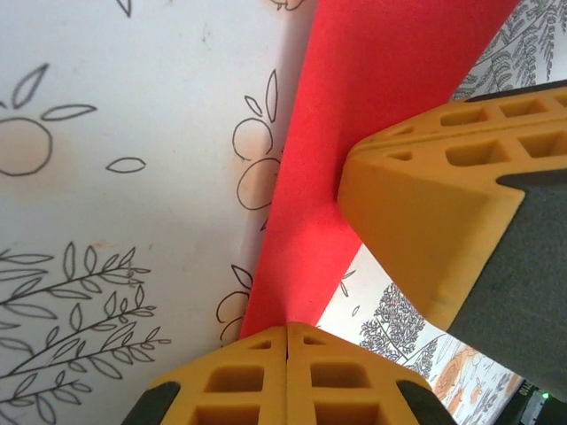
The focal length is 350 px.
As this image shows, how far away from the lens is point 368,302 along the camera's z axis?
0.386 ft

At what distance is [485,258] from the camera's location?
0.199ft

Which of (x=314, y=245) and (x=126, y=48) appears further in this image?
(x=314, y=245)

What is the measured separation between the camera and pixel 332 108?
0.078 m

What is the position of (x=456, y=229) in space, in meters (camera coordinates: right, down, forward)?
(0.031, 0.003, 0.060)

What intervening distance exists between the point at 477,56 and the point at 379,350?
0.104 meters

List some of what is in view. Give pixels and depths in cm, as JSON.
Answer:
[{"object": "red strip", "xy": [354, 106], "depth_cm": 8.1}]

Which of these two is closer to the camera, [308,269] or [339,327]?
[308,269]

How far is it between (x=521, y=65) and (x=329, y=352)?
0.468 feet

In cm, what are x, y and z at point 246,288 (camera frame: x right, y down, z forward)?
(-0.8, 1.8, 8.2)

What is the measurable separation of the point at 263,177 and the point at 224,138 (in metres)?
0.013

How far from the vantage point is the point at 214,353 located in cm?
7.5

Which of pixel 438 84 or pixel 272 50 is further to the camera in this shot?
pixel 438 84

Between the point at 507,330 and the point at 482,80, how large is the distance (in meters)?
0.095

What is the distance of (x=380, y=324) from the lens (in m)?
0.127

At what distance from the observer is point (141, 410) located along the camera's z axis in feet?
0.183

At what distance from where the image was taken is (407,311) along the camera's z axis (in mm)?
138

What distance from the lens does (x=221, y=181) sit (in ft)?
0.230
